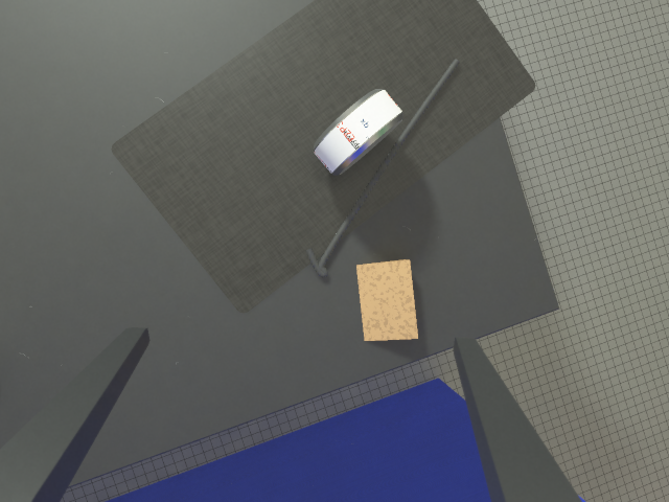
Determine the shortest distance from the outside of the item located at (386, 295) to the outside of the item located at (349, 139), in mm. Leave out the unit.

92

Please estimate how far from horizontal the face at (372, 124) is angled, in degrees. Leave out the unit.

4

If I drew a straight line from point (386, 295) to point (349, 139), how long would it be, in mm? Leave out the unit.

160

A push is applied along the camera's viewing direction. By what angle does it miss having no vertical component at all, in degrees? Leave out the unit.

85

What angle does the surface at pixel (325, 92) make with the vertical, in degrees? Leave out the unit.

90

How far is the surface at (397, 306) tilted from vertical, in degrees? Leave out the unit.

65

